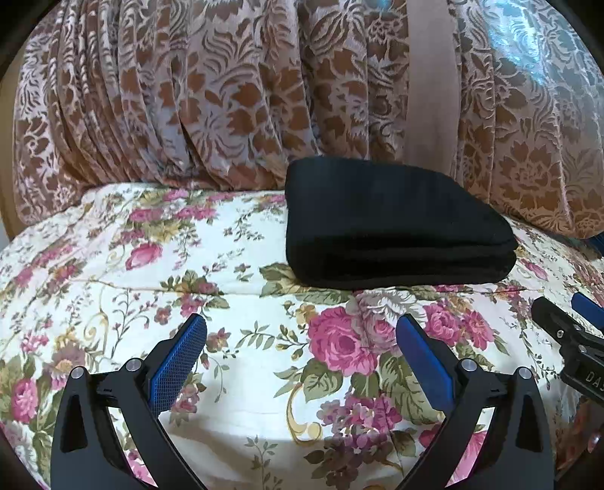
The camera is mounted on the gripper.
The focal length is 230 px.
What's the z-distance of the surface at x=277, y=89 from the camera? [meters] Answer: 0.324 m or so.
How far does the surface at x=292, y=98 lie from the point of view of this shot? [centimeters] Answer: The depth is 32.9 cm.
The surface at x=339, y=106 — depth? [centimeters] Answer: 33.5 cm or so.
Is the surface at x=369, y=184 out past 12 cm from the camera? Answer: Yep
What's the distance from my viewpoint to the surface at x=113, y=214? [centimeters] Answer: It's 33.0 cm away.
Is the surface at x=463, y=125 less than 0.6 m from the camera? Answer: Yep
